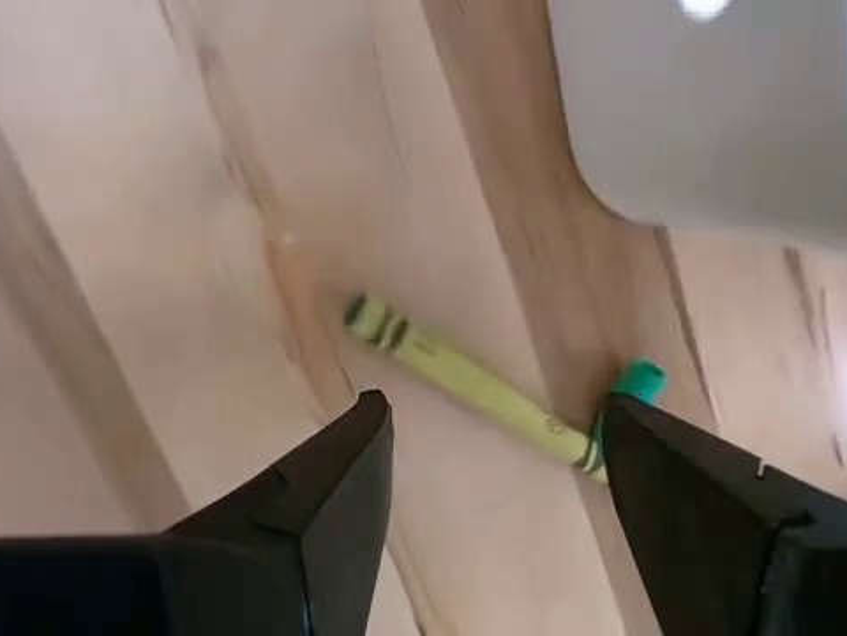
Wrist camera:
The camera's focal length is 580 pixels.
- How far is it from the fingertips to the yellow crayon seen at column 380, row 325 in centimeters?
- The fingertips are 4.1 centimeters from the yellow crayon seen at column 380, row 325.
